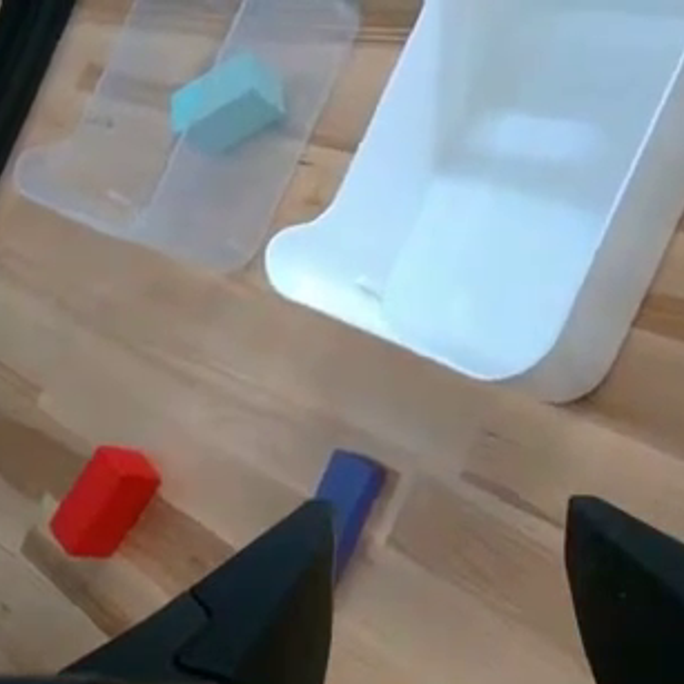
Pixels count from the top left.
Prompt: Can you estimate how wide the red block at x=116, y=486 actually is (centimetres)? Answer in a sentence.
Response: That'd be about 4.0 cm.

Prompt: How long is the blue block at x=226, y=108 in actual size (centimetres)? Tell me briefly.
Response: Around 6.7 cm, longest side.

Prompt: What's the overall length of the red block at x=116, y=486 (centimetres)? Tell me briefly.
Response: 6.8 cm, roughly.

